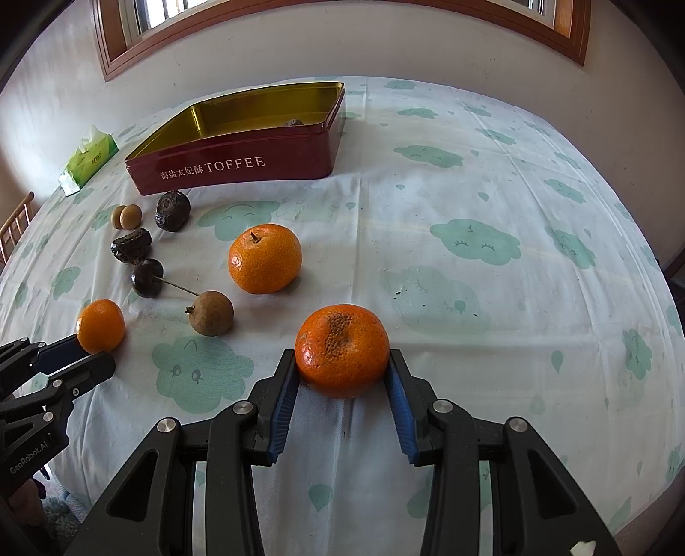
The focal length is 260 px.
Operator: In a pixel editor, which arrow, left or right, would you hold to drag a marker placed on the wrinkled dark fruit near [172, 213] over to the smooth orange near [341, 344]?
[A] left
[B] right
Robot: B
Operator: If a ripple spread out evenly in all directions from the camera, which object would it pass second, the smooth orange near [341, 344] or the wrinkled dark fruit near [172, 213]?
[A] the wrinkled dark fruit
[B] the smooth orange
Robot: A
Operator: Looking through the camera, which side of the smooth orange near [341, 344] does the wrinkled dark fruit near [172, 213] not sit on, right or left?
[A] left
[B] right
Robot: B
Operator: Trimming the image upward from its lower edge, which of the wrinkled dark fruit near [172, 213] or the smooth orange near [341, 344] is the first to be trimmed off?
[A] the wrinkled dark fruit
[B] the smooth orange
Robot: B
